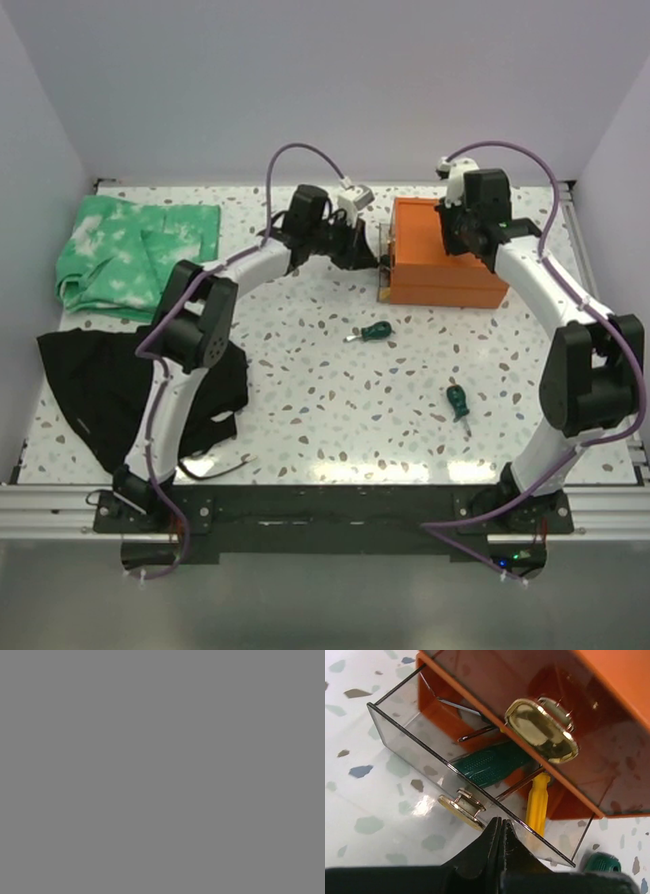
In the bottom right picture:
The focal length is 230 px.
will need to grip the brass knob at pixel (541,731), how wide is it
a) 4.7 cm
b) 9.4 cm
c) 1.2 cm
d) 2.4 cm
d
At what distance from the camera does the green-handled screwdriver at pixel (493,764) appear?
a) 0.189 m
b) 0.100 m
a
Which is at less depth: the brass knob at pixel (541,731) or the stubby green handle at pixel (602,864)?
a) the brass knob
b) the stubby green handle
a
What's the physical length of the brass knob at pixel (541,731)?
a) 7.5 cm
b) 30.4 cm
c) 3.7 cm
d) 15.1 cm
c
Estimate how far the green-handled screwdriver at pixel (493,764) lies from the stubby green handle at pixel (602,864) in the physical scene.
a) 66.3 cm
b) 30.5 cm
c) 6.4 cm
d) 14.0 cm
d
